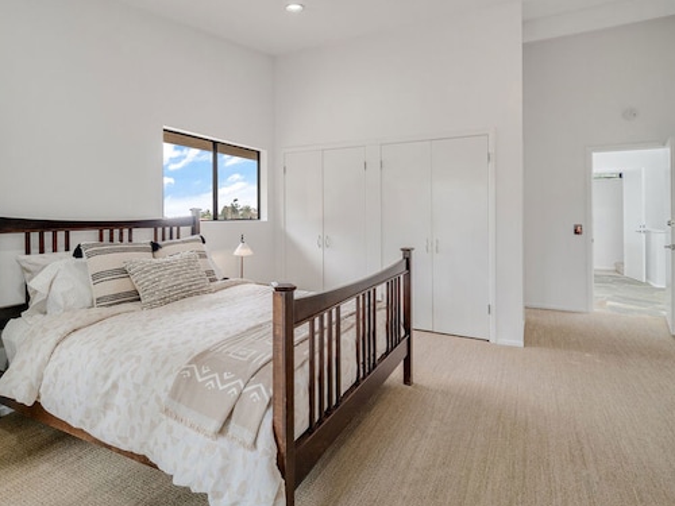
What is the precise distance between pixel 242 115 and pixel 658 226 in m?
6.82

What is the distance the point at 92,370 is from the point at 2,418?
1.26 meters

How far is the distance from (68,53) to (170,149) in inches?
42.4

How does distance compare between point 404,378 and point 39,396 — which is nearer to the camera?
point 39,396

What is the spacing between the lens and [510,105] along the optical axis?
140 inches

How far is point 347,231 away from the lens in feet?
14.5

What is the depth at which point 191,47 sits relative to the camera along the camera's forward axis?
3.69 metres

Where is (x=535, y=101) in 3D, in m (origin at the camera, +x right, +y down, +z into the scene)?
(2.56, -1.96, 4.97)

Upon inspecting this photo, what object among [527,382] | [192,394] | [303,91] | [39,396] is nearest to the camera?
[192,394]

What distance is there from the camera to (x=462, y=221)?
3.84 meters

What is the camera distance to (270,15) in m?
3.59

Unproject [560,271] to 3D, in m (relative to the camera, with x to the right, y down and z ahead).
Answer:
(2.83, 0.23, 4.94)

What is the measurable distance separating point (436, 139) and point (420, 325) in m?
1.92

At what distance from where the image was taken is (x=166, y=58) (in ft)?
11.4

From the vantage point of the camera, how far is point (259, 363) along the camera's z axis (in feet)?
5.22

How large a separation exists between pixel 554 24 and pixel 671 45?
5.37 ft

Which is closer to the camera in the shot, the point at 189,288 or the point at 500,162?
the point at 189,288

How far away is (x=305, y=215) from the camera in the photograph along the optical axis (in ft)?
15.3

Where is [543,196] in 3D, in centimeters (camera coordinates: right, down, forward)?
(266, -74, 500)

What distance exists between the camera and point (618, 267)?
8117mm

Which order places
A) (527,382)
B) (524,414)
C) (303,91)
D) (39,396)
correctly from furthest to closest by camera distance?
(303,91) → (527,382) → (524,414) → (39,396)

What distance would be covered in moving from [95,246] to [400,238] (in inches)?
108

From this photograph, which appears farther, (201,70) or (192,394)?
(201,70)
